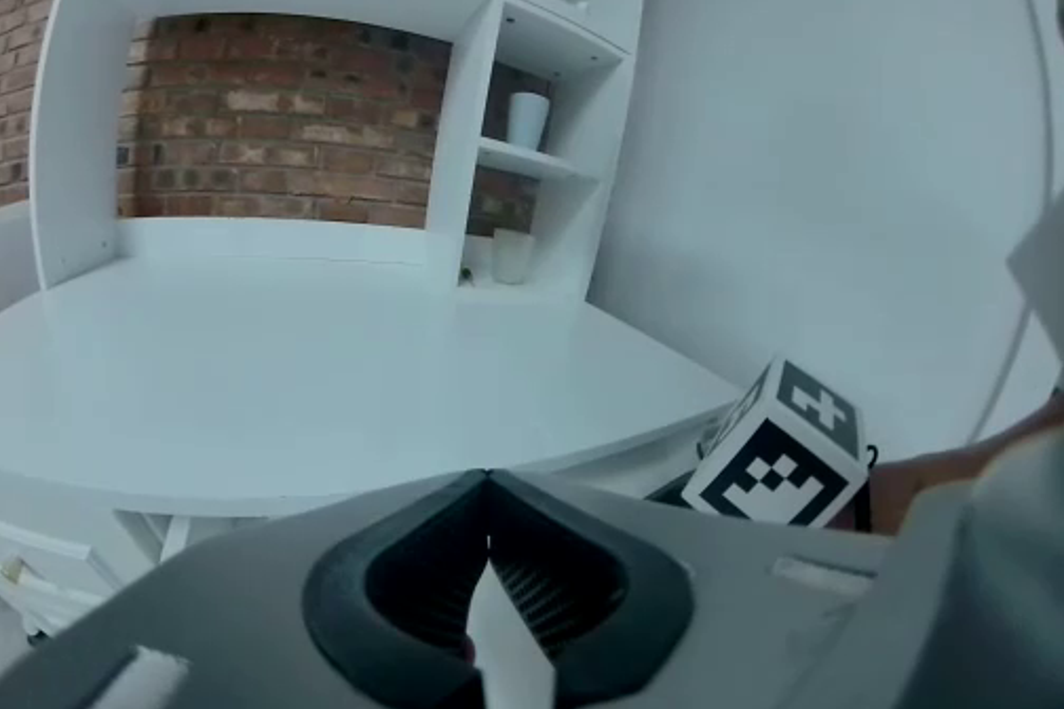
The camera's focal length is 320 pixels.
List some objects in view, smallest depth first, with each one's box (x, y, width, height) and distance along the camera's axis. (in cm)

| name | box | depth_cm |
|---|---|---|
| white cup | [509, 93, 42, 57] | 54.2 |
| white cup | [492, 230, 42, 55] | 58.9 |

